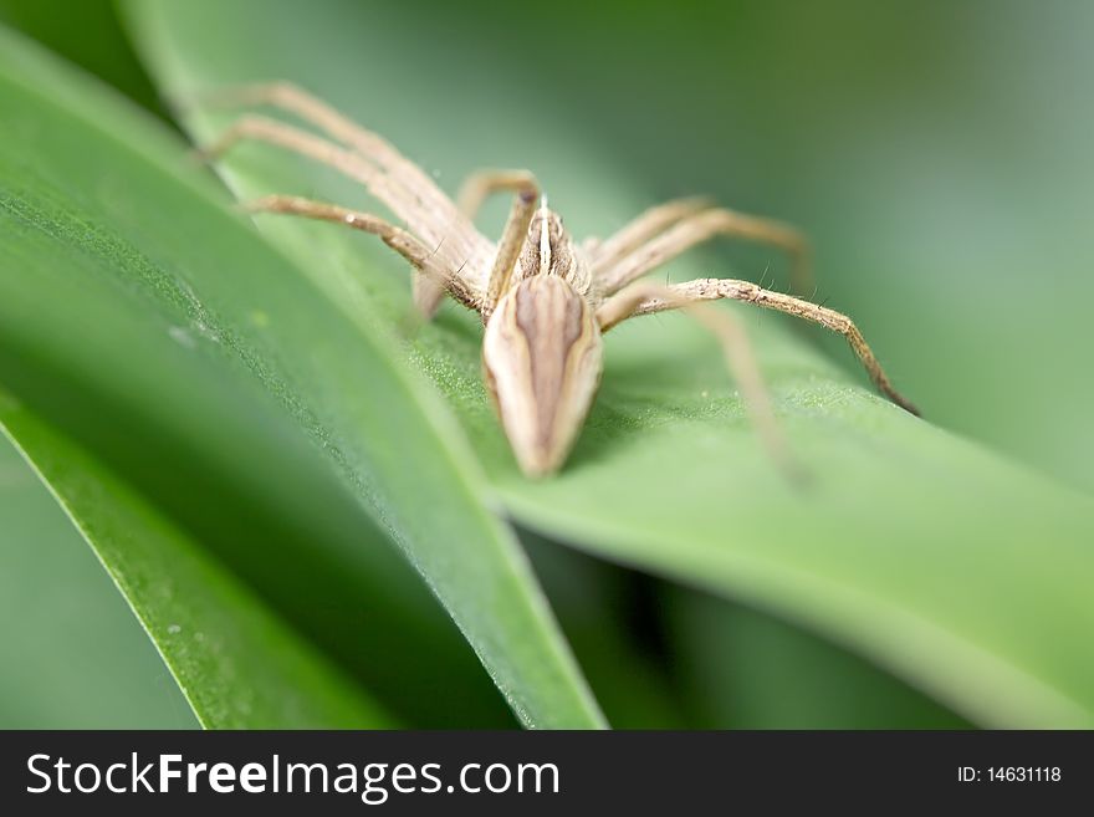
[INFO] the spider seen at (535, 271) range from camera: 3.3 inches
